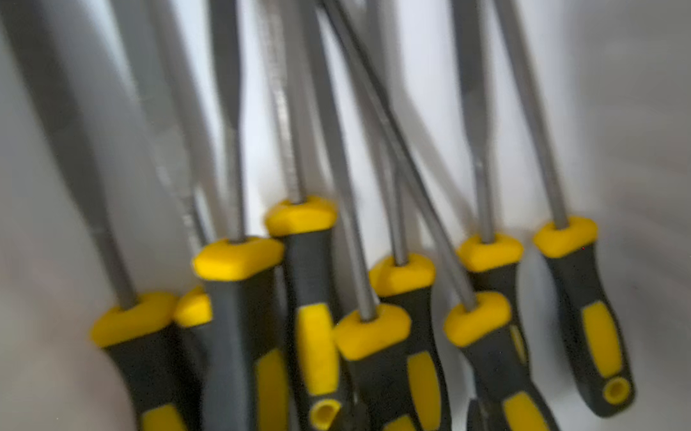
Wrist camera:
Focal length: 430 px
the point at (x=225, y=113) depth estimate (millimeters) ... 102
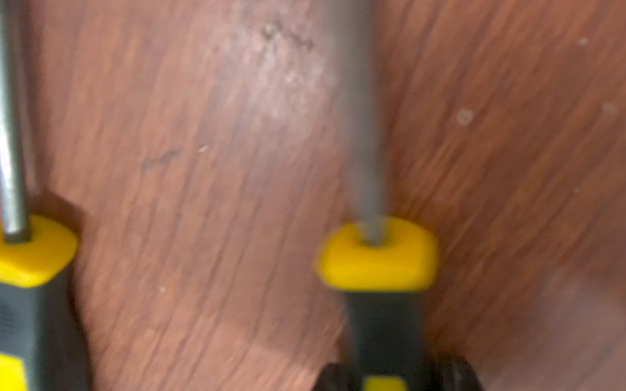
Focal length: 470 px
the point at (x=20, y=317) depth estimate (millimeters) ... 100
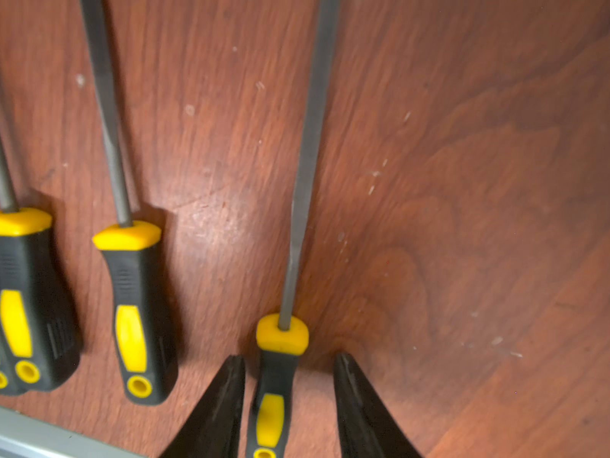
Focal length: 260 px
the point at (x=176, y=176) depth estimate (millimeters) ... 75
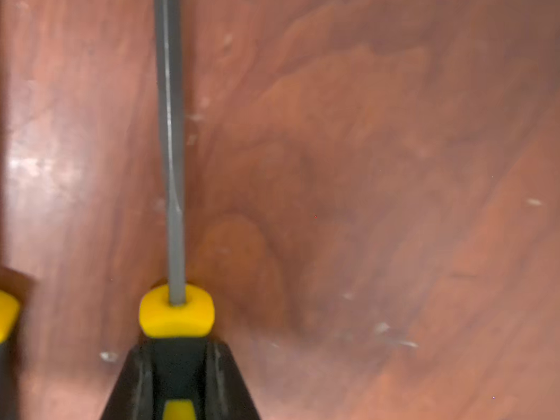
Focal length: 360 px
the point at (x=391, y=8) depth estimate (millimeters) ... 74
